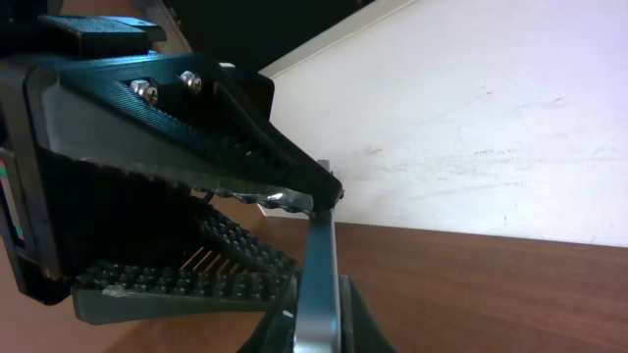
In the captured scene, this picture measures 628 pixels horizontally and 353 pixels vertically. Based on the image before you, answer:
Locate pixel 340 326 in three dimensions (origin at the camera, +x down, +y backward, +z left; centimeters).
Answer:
(3.0, -6.4, -0.6)

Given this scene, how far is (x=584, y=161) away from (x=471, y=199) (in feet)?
0.50

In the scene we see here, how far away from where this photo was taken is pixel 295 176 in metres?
0.10

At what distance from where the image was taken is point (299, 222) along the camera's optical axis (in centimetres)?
86.6

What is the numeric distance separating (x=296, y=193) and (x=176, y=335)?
70.0 centimetres

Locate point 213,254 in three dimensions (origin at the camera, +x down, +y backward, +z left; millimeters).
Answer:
(35, -142, 44)

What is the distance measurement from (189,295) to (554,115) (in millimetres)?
417

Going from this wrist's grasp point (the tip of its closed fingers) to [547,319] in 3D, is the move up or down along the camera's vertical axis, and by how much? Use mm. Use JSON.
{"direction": "down", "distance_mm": 125}

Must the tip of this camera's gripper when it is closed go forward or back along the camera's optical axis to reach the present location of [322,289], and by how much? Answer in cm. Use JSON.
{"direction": "back", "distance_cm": 2.3}

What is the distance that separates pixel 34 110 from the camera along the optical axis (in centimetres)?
7.8

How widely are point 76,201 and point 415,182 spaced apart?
515mm

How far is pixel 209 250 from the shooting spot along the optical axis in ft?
0.47

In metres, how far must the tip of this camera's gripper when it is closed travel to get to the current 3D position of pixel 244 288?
0.03

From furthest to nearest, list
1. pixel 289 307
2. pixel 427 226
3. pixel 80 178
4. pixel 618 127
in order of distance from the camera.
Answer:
pixel 427 226 > pixel 618 127 > pixel 80 178 > pixel 289 307

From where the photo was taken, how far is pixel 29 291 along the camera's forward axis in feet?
0.37

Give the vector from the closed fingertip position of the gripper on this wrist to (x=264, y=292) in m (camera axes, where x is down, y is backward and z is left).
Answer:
(0.007, -0.019, 0.016)

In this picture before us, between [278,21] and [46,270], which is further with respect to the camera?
[278,21]

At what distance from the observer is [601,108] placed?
12.86 inches

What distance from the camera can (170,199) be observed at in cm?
14.8

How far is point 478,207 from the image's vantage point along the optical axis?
0.49m

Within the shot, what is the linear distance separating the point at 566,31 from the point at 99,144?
40.9 centimetres

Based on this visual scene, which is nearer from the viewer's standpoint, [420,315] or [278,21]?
[420,315]

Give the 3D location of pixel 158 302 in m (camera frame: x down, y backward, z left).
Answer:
(0.044, -0.110, 0.053)

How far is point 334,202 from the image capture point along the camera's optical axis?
0.321ft

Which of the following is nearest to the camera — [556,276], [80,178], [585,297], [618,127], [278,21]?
[80,178]

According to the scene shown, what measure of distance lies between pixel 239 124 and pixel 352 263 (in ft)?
1.75

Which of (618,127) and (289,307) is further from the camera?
(618,127)
